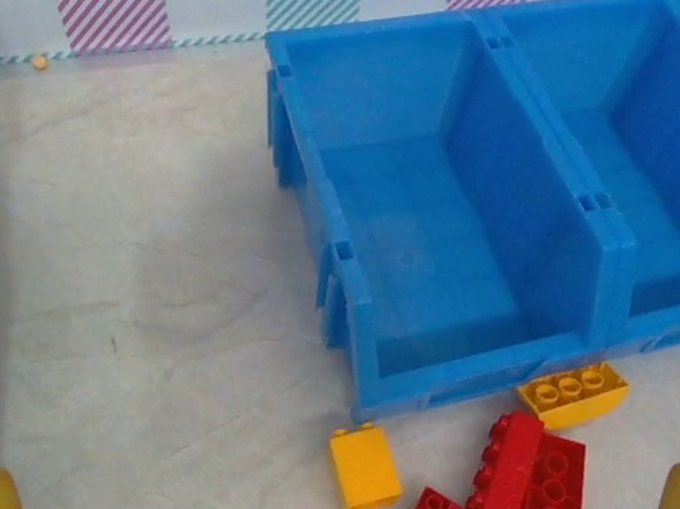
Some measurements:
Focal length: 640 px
Does point (330, 474) or point (169, 104) sit farther from the camera?
A: point (330, 474)
B: point (169, 104)
B: point (169, 104)
Along the viewing direction, how far away is point (210, 13)?
A: 1.171 m
B: 2.429 m
C: 0.565 m
D: 5.038 m
C: 0.565 m
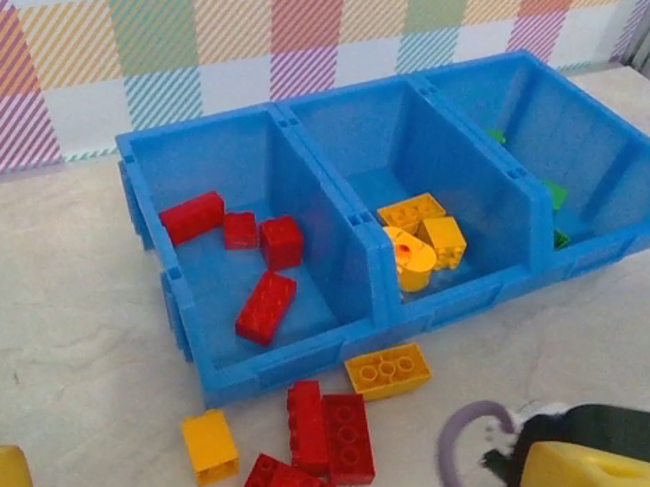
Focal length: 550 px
Does point (460, 301) or point (366, 34) sit farther from the camera?
A: point (460, 301)
B: point (366, 34)
B: point (366, 34)
Along the viewing direction, how far away is point (319, 398)?
A: 1.188 m
B: 0.406 m
C: 0.695 m
D: 2.031 m
B: 0.406 m
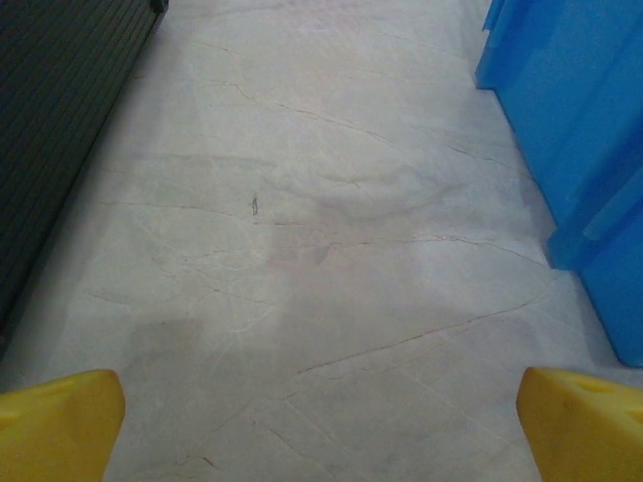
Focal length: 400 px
Does point (122, 295) or point (531, 441) sit farther from the camera?
A: point (122, 295)
B: point (531, 441)
A: point (122, 295)
Along the viewing direction, how far away is point (474, 331)?
A: 0.418 m
B: 0.254 m
C: 0.154 m
C: 0.154 m
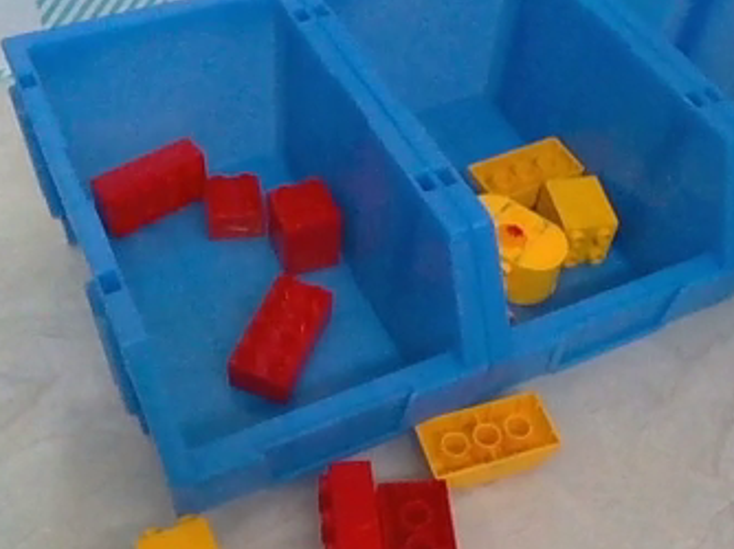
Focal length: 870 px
Does point (550, 25) or point (653, 310) sit farther from the camera?
A: point (550, 25)
B: point (653, 310)
A: point (550, 25)
Along the viewing direction, how far away is point (469, 231)?
A: 0.783 m
B: 0.368 m
C: 1.663 m
B: 0.368 m
